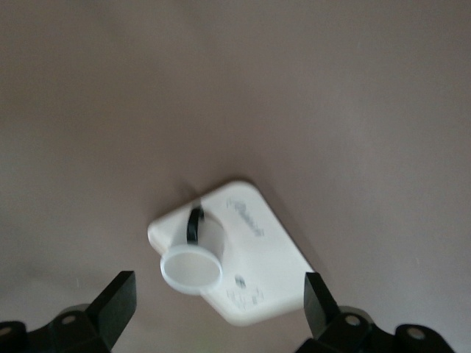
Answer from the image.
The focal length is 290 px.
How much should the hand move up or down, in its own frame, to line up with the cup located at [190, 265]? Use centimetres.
10.7 cm down
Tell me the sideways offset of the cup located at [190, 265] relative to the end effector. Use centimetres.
6.9 cm left
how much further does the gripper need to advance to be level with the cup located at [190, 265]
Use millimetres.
approx. 301 mm
